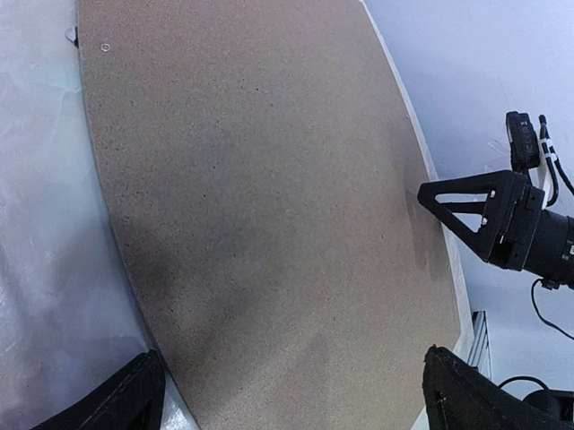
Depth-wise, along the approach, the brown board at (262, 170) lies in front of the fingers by 0.079 metres.
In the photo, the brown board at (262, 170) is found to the left of the gripper.
